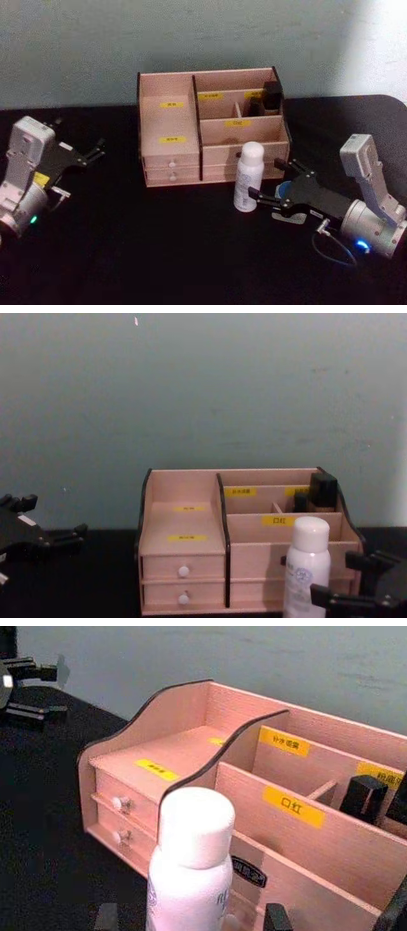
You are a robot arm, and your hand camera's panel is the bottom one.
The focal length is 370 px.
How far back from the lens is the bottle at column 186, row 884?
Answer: 0.169 m
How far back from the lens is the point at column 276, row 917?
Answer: 0.152 m
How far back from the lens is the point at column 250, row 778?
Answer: 0.296 m
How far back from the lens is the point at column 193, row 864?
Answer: 0.167 m
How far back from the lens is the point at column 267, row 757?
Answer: 0.351 m
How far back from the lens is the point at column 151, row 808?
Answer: 0.304 m
